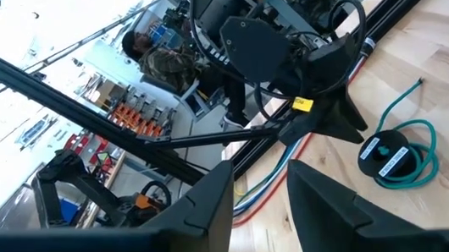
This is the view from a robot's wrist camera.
Cropping slivers off the image's lower edge, which object is lost sooner, the small black spool @ 386,144 or the yellow tag @ 302,104?
[a] the small black spool
[b] the yellow tag
Answer:
a
Panning a tight window horizontally from the yellow tag @ 302,104 toward the small black spool @ 386,144: is that a pan to the right or left?
[a] right
[b] left
Answer:
a
In the camera image, which one lacks the other on its right side: the yellow tag @ 302,104 or the small black spool @ 386,144?
[a] the yellow tag
[b] the small black spool
Answer:
b
